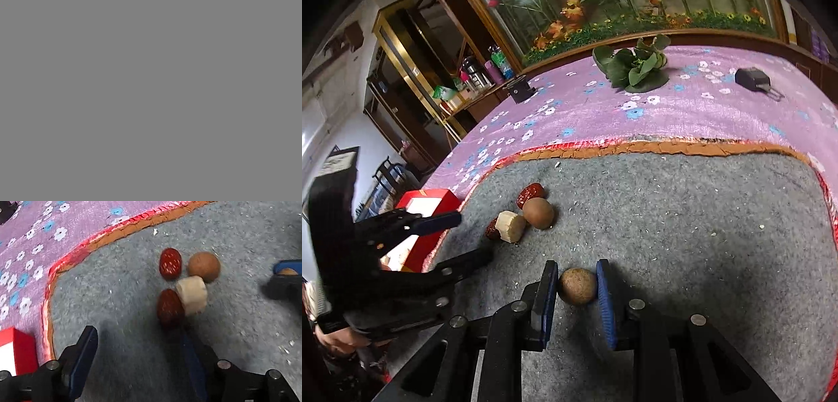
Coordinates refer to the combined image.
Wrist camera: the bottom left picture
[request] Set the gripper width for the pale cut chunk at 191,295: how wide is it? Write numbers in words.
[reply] Two centimetres.
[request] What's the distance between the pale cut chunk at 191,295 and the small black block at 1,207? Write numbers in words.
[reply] Forty-five centimetres.
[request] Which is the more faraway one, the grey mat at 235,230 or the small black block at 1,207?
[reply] The small black block.
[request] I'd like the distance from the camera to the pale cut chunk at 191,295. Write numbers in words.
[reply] Twelve centimetres.
